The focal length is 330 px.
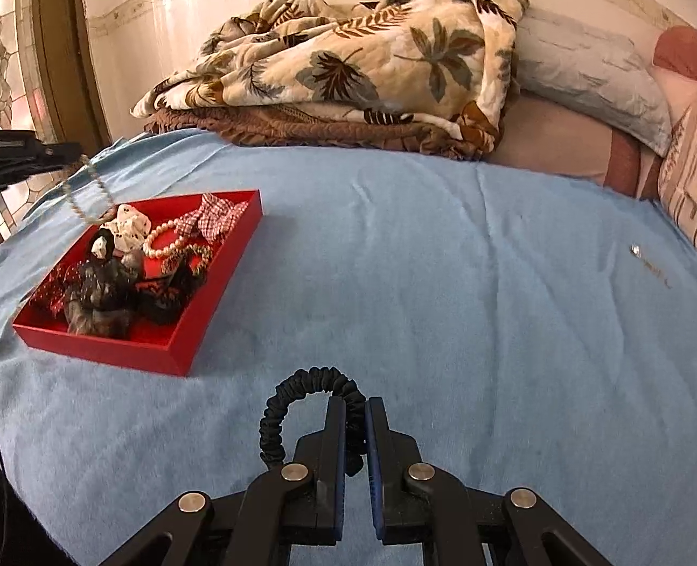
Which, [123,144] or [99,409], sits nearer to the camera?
[99,409]

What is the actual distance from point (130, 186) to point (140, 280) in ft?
1.305

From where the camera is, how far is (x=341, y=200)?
414 millimetres

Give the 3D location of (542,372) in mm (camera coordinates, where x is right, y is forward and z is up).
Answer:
(150, 217, -65)

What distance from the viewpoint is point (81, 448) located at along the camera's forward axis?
163 mm

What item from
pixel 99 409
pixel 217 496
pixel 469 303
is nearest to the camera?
pixel 217 496

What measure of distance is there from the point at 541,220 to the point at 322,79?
0.415 meters

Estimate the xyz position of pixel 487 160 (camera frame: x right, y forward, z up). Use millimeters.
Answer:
(259, 557, 237)

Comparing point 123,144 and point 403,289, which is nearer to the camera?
point 403,289

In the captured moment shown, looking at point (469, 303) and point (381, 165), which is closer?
point (469, 303)

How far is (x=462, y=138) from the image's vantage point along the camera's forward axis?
53.3cm

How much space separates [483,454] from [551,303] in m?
0.173

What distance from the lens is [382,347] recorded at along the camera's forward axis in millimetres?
243

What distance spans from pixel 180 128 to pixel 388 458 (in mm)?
856

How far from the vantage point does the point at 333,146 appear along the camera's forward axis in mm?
585

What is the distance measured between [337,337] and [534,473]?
17.3cm

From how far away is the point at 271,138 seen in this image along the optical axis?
609 mm

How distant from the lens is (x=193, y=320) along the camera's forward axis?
0.761 ft

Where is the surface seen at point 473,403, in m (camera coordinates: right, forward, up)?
(0.085, 0.202, -0.080)

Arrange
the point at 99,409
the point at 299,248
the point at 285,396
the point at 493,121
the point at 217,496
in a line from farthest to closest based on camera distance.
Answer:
the point at 493,121 > the point at 299,248 > the point at 99,409 > the point at 217,496 > the point at 285,396

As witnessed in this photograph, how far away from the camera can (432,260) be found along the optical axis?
322mm

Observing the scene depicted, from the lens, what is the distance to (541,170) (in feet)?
1.776

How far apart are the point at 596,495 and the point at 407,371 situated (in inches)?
6.57
